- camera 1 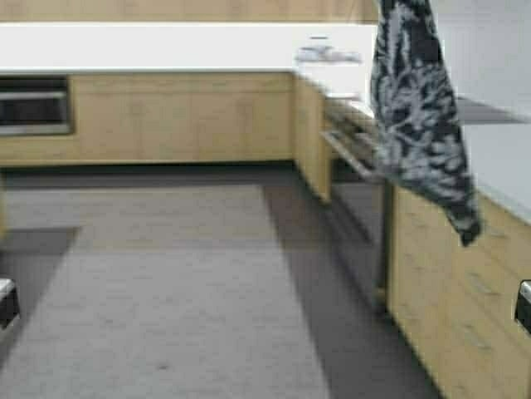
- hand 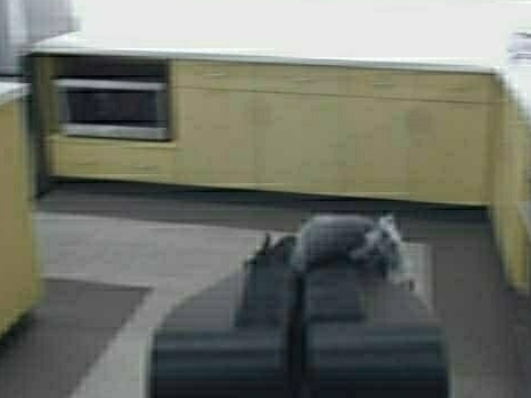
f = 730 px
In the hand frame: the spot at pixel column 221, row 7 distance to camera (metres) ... 3.7
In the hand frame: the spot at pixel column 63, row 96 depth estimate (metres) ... 3.6
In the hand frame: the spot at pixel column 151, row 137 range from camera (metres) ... 3.6
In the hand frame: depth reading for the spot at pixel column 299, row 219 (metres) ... 3.4
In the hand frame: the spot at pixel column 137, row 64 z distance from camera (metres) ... 3.5
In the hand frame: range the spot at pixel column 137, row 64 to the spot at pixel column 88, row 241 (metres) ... 0.9
